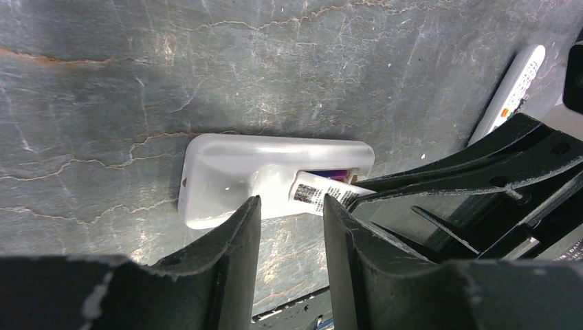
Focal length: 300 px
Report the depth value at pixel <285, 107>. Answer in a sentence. It's roughly 166 millimeters from the lens.
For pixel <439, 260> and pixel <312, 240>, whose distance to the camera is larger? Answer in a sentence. The farther one is pixel <312, 240>.
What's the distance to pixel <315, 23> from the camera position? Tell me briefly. Looks like 152 millimeters.
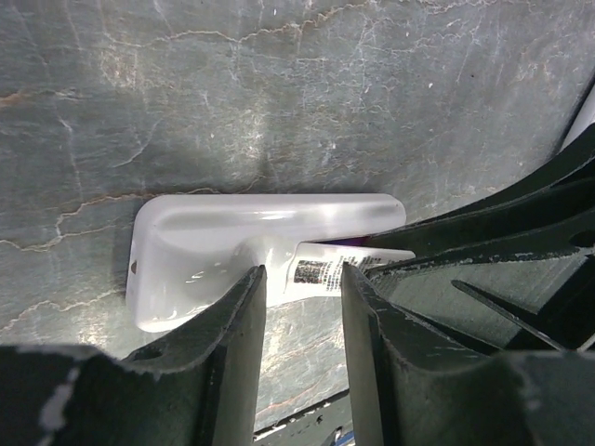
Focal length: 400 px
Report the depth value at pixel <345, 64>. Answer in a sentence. It's roughly 155 millimeters from the lens.
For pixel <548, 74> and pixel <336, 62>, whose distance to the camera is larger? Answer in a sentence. The farther one is pixel <548, 74>.
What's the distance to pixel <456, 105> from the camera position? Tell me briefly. Looks like 215 millimeters.
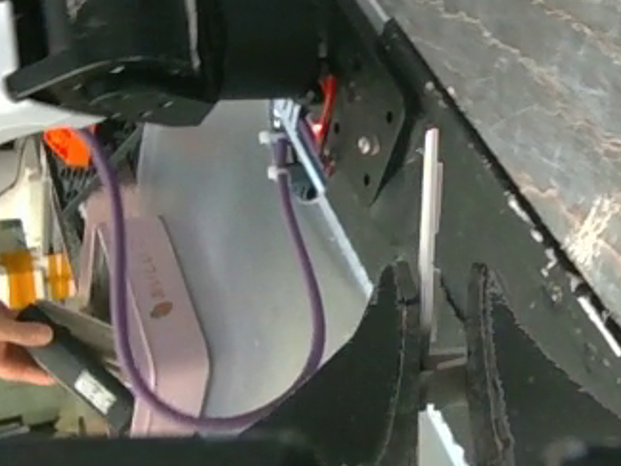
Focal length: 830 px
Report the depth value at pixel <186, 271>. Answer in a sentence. It's roughly 761 millimeters from the lens.
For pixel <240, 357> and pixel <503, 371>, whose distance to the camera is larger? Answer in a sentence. The farther one is pixel <240, 357>.
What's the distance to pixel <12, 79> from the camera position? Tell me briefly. Looks like 386 millimeters.
